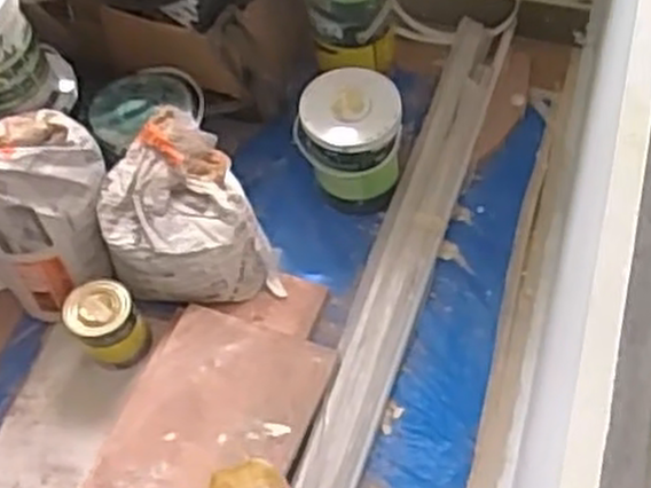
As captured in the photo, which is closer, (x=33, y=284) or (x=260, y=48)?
(x=33, y=284)

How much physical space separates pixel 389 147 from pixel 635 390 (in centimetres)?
118.3

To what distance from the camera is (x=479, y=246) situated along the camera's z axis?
5.476 ft

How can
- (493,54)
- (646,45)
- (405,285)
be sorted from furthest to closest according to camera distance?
(493,54), (405,285), (646,45)

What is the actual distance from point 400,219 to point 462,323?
0.730ft

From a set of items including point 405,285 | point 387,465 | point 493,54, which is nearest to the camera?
point 387,465

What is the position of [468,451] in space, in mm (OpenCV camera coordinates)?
(244, 356, 1523)

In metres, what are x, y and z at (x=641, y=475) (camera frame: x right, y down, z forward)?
(0.154, 0.114, 0.425)

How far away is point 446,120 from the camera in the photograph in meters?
1.81

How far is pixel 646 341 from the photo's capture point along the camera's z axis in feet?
1.49

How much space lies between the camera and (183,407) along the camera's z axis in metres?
1.62

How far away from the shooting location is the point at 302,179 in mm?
1794

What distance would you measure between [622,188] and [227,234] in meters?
1.16

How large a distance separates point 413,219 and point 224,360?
1.370ft

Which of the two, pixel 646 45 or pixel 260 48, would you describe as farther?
pixel 260 48

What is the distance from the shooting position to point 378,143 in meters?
1.58

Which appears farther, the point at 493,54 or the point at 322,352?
the point at 493,54

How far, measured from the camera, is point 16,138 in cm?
150.3

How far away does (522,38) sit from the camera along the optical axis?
74.27 inches

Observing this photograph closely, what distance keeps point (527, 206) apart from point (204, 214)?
58.9cm

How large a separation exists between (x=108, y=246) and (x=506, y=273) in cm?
68.0

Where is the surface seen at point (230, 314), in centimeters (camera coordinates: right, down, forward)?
(-16.0, 12.4, 162.0)

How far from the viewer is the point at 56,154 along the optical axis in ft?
4.96
